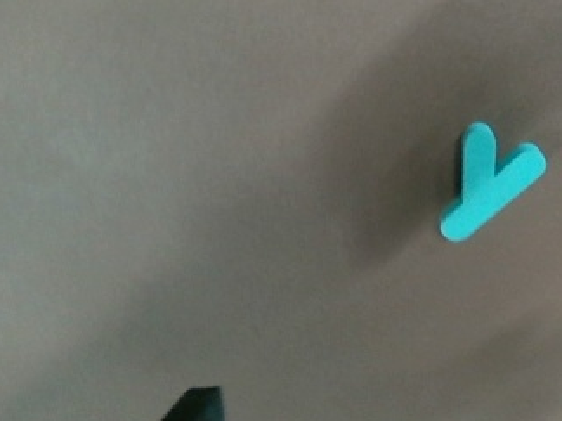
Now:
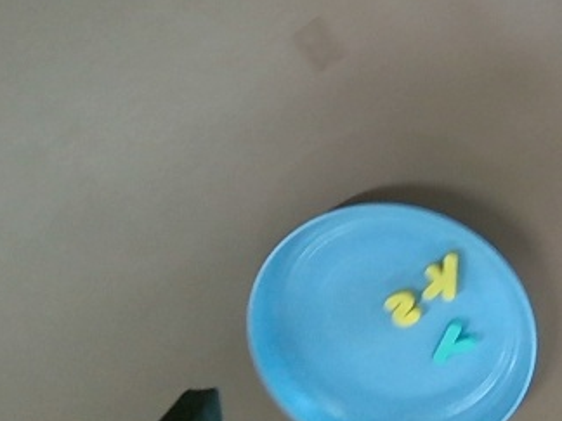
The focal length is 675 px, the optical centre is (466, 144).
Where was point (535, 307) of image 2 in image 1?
out of view
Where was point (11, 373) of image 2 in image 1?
out of view
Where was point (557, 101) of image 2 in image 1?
[123, 383]
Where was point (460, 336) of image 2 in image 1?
out of view
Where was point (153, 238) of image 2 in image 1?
out of view
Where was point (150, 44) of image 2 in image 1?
out of view
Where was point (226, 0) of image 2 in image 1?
out of view
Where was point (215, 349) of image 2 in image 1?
out of view
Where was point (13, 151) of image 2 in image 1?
out of view
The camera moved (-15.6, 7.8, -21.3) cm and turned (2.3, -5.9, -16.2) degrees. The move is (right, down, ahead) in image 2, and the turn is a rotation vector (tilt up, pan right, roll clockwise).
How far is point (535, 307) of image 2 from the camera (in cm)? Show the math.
In image 1: out of view, so can't triangulate
Estimated depth ≈ 46.4 cm
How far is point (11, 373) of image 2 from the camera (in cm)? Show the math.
In image 1: out of view, so can't triangulate
Estimated depth ≈ 52.0 cm
